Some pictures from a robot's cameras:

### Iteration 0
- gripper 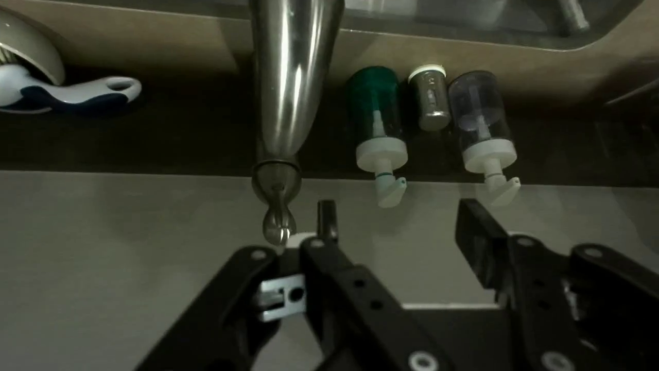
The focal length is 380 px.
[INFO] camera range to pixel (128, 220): 44.4 cm
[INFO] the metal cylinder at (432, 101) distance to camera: 44.8 cm
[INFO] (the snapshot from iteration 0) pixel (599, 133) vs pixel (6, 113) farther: Pixel (599, 133)

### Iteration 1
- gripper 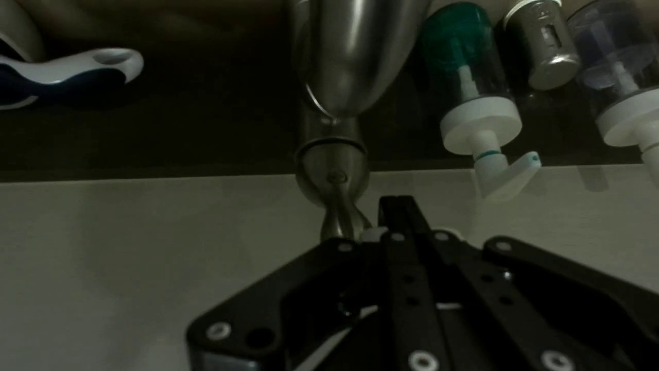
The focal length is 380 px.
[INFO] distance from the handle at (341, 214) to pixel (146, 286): 20.4 cm
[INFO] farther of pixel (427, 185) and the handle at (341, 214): Pixel (427, 185)
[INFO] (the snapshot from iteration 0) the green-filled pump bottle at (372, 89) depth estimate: 46.3 cm
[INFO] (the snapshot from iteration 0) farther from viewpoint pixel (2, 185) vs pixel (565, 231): Pixel (565, 231)
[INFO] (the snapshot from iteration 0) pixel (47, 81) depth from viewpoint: 39.6 cm
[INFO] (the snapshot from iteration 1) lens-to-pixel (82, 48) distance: 33.8 cm
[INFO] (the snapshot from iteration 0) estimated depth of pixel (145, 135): 47.2 cm
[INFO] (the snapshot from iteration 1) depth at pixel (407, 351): 7.1 cm
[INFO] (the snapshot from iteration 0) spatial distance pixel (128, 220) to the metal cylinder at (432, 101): 38.5 cm
